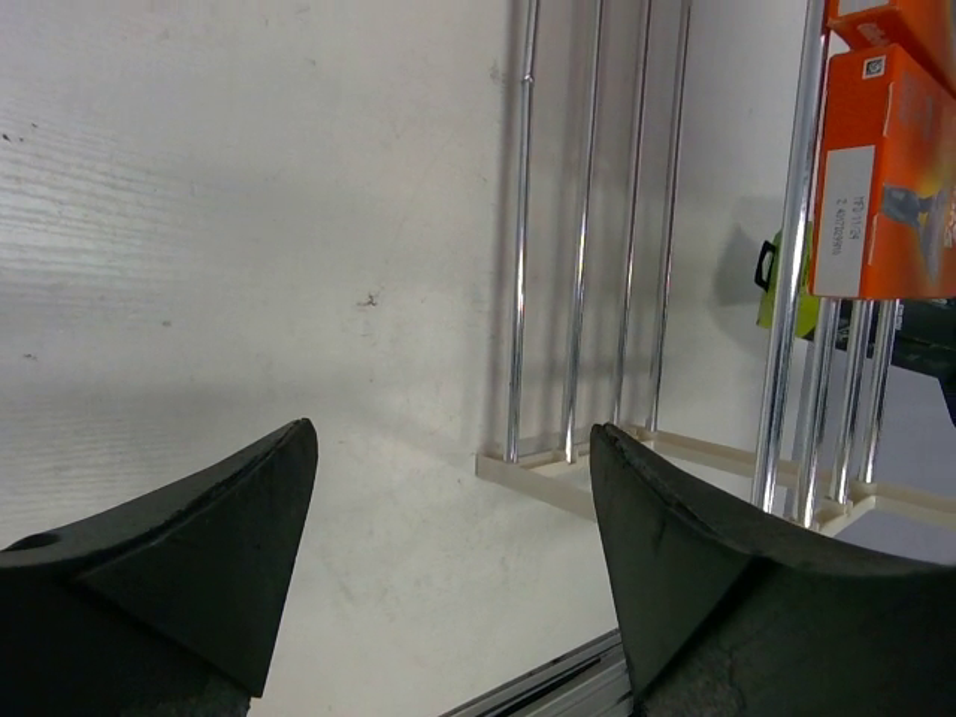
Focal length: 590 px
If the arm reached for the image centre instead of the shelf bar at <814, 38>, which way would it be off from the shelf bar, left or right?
left
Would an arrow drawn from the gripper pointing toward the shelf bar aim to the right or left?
right
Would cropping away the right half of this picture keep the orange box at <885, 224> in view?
no
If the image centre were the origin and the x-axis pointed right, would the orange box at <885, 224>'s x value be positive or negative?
positive
